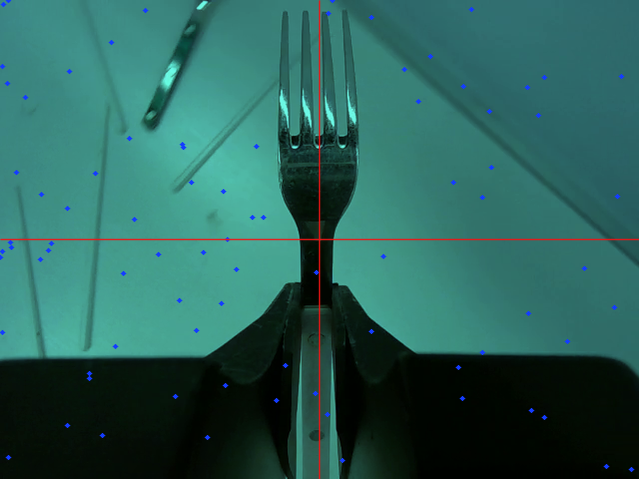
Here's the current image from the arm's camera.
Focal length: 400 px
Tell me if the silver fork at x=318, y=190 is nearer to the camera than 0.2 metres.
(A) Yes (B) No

A

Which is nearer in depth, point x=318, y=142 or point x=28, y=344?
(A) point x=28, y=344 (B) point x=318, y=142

B

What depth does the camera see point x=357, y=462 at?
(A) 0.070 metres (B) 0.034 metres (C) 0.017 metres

A

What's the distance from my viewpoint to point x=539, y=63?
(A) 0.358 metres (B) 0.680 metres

A

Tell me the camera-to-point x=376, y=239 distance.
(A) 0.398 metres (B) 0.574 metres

A

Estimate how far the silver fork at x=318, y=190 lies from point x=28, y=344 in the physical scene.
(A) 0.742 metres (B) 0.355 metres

B

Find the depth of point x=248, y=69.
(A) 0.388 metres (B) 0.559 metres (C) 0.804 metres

A

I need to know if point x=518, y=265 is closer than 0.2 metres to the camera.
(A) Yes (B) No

B

